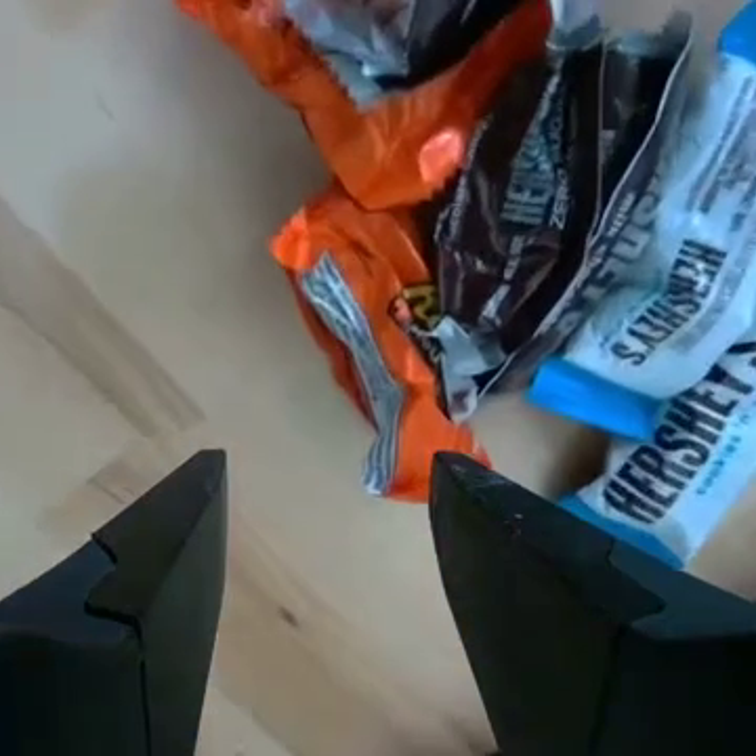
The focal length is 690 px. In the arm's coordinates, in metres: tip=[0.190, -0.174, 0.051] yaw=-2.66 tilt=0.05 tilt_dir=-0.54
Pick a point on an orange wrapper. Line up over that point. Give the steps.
Orange wrapper: at (362, 345)
Where the gripper would land: (332, 376)
Offset right in the picture ~ 0.005 m
Offset up in the picture ~ 0.012 m
Picture right, in the arm's axes = (cos(yaw), sin(yaw)) = (cos(-2.66), sin(-2.66)) = (-0.886, -0.463)
Picture up, in the arm's axes = (-sin(yaw), cos(yaw)) = (0.463, -0.886)
Move = offset right * picture right + offset up * picture up = 0.005 * (-0.886, -0.463) + 0.012 * (0.463, -0.886) = (0.001, -0.013) m
New position = tip + move = (0.190, -0.174) + (0.001, -0.013) = (0.191, -0.187) m
Length of the move = sqrt(0.001**2 + (-0.013)**2) = 0.013 m
Lined up already (within 0.02 m)? 0.013 < 0.02, so yes
